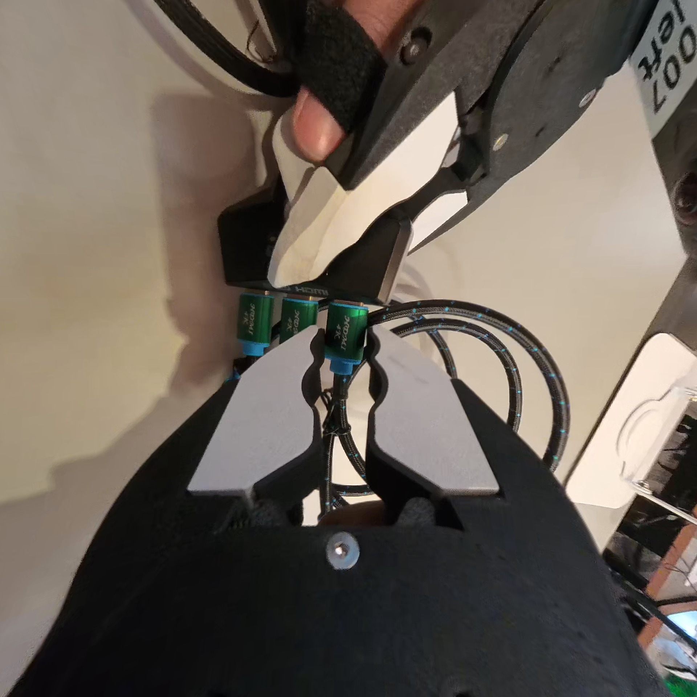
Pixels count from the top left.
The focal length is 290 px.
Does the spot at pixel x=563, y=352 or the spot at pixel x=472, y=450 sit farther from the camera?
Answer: spot at pixel x=563, y=352
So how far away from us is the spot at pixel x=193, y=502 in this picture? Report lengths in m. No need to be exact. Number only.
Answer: 0.06
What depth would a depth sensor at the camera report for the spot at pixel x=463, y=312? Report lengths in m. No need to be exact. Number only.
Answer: 0.13
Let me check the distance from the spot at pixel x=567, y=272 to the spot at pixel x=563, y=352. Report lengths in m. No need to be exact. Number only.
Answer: 0.08
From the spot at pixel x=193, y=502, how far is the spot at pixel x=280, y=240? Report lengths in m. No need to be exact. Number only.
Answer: 0.09
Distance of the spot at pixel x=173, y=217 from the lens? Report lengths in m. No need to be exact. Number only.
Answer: 0.15
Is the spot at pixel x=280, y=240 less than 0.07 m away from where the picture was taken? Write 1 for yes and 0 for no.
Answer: 0
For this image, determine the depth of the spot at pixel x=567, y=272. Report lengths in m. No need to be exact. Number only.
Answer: 0.26
